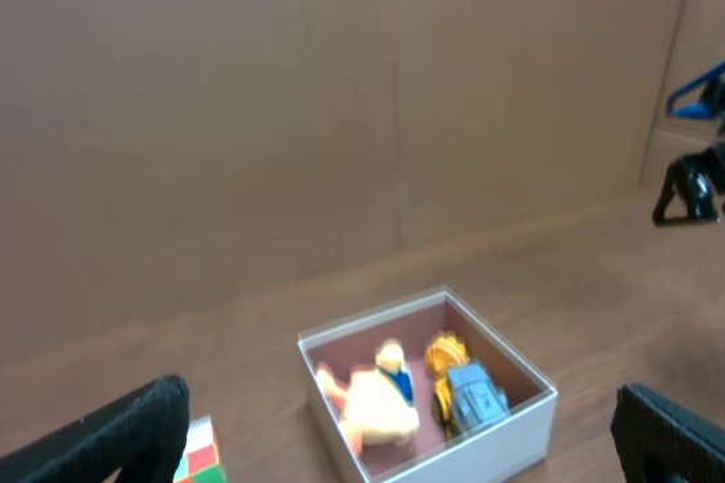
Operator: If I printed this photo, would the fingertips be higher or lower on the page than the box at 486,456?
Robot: higher
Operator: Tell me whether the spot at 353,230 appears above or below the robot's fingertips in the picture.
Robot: above
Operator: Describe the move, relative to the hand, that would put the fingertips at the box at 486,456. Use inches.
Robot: 2.9 inches right, 10.4 inches down, 7.4 inches forward
